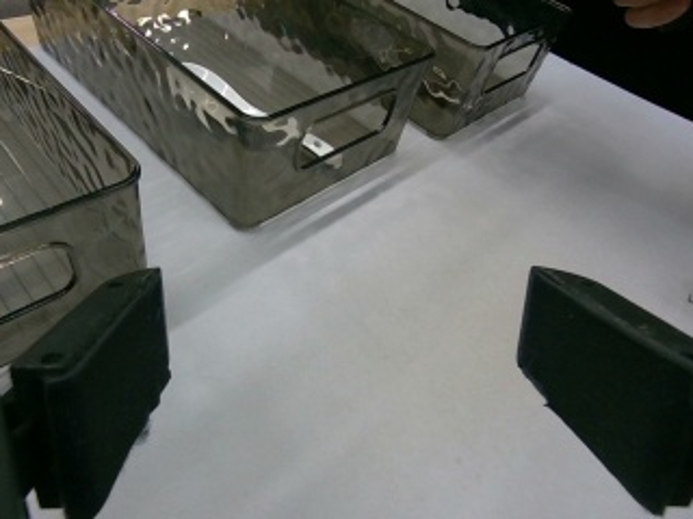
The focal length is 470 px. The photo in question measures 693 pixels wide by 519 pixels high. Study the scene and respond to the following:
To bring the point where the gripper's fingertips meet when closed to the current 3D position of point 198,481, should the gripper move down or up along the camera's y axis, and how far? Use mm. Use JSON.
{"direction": "down", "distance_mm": 79}

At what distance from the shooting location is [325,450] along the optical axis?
0.653 ft

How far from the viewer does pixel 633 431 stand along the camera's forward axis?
0.074 m

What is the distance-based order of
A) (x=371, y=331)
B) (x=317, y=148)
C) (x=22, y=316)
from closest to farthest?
1. (x=22, y=316)
2. (x=371, y=331)
3. (x=317, y=148)

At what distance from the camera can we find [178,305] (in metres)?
0.228

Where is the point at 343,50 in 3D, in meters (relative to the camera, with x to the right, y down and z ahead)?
(-0.003, -0.154, 0.346)

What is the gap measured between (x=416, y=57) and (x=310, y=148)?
9.0 cm

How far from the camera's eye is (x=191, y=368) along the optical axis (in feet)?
0.683

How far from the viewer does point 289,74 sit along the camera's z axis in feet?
1.287

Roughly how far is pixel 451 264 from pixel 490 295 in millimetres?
28

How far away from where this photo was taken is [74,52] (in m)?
0.308

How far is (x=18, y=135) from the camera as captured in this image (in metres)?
0.274

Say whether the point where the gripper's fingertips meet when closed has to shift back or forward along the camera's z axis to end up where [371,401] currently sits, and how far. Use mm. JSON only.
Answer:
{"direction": "forward", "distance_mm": 105}

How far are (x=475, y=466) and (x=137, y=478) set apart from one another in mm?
142

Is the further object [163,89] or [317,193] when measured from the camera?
[317,193]

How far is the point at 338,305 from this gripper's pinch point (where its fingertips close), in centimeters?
13.7

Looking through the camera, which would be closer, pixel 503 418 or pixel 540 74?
pixel 503 418

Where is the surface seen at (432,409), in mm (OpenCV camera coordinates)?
(39, 70, 223)

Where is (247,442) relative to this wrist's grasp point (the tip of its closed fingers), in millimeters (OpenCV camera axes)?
(-41, 69, 80)

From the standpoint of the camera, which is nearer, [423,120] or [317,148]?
[317,148]

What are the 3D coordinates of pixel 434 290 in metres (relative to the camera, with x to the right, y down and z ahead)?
(0.049, 0.018, 0.272)

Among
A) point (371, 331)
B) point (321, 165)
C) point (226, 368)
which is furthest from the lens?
point (321, 165)

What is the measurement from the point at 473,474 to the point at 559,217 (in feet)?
0.681

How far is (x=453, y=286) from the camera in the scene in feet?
0.913

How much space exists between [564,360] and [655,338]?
0.018 m

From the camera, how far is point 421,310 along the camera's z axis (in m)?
0.261
